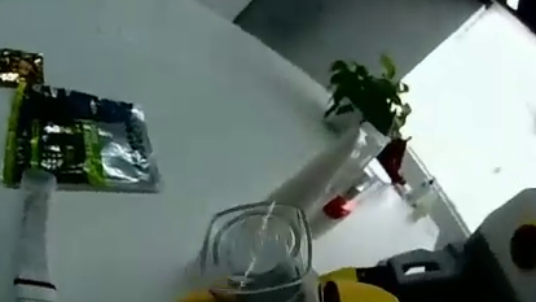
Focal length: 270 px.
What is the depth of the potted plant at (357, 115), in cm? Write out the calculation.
True span ~ 30.0 cm
Endpoints: (325, 113), (404, 120)
Span in the image = sqrt((404 - 325)**2 + (120 - 113)**2) = 79 px
Depth = focal length * true span / span in the image = 270 * 30.0 / 79 = 102.5 cm
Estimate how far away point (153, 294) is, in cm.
17.1
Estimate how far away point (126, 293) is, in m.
0.154
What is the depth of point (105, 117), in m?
0.239
